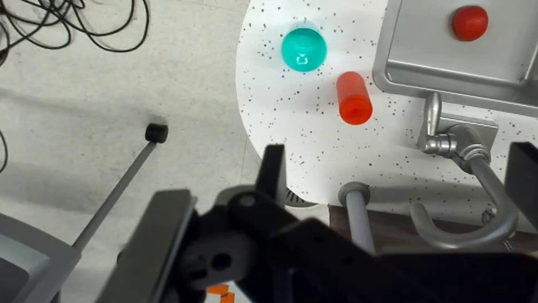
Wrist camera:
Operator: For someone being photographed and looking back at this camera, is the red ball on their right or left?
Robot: left
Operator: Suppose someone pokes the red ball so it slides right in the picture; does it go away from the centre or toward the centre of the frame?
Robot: away from the centre
